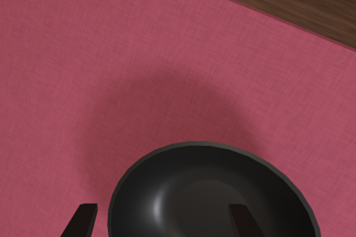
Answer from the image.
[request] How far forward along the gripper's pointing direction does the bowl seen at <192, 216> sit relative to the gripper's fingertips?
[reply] The bowl seen at <192, 216>: 86 mm.
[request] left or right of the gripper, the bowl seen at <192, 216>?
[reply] Right, as far as I can tell.
